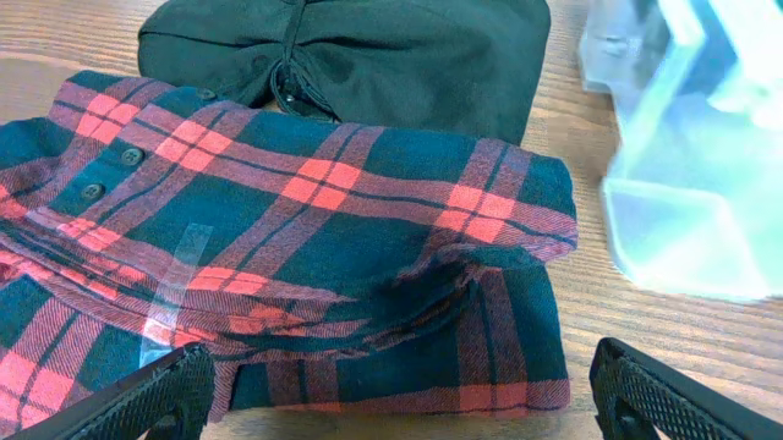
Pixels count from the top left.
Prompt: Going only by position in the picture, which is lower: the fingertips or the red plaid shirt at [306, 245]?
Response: The fingertips.

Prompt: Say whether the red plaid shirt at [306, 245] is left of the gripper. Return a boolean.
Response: True

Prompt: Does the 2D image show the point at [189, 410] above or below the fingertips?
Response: Below.

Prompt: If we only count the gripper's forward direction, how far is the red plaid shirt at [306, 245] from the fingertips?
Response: Approx. 8.9cm.

